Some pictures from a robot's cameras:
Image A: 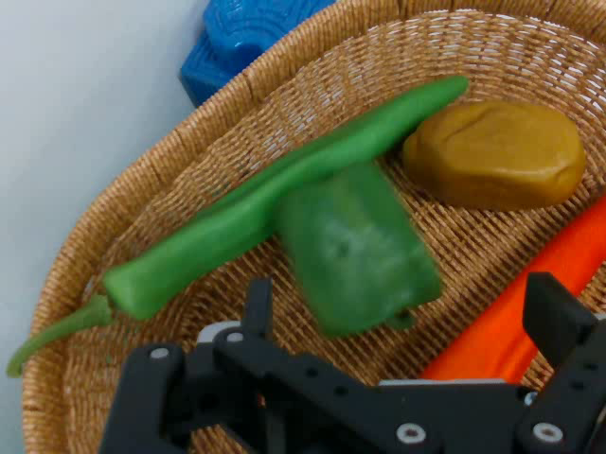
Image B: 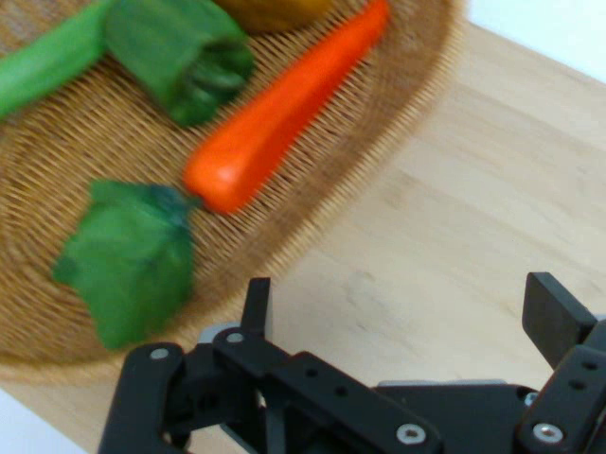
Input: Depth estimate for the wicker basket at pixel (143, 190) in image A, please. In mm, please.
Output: 302 mm.
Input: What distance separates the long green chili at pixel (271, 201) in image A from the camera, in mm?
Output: 311 mm.
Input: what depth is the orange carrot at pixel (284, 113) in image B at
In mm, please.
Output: 338 mm.
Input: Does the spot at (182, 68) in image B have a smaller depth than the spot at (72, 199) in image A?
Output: Yes.
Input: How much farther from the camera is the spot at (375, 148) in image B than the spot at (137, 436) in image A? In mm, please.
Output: 188 mm.
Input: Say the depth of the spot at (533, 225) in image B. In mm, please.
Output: 343 mm.
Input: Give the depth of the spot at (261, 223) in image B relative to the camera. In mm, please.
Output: 351 mm.
